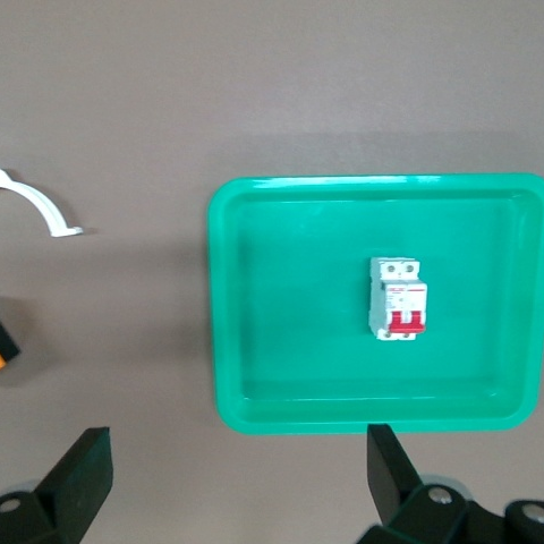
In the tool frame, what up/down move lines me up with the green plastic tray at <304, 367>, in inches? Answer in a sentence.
For the arm to point straight at the green plastic tray at <304, 367>, its up/down shift in the end effector's frame is 3.0 in down.
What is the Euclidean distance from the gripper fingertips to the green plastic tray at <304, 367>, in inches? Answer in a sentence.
The distance separating the green plastic tray at <304, 367> from the fingertips is 12.4 in.
